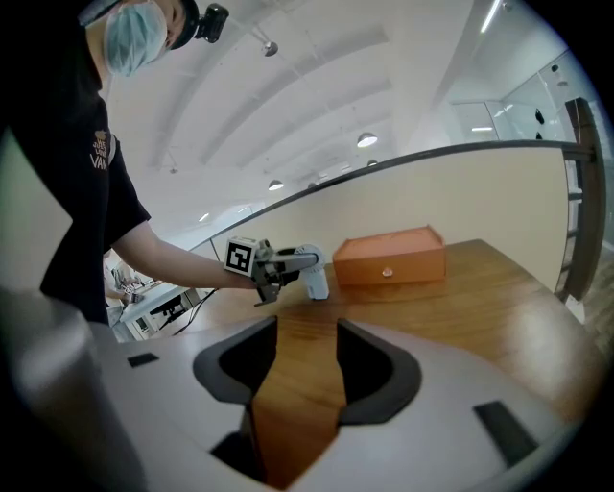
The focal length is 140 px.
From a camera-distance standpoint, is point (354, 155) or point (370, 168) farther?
point (354, 155)

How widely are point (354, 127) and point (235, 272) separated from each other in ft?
18.265

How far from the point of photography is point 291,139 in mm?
3926

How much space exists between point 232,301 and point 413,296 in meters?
0.528

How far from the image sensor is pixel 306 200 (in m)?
0.492

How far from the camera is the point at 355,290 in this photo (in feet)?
1.038

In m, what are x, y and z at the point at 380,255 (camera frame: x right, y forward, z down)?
(0.149, 0.282, 0.017)

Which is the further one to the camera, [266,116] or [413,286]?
[266,116]

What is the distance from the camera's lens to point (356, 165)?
511.6cm

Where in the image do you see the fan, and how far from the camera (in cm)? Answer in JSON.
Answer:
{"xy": [315, 271], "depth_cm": 31.1}

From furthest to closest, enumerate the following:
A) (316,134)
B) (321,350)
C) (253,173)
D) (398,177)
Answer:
(253,173) > (316,134) > (398,177) > (321,350)

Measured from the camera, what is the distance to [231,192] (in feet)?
14.446

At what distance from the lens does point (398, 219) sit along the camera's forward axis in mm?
379

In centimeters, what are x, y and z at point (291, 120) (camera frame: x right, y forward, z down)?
(-47.6, 318.7, -344.4)

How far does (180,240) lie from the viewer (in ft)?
13.420

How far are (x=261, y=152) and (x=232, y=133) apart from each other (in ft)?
4.313

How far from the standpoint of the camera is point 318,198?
1.543 feet

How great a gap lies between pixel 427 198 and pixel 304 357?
1.553ft
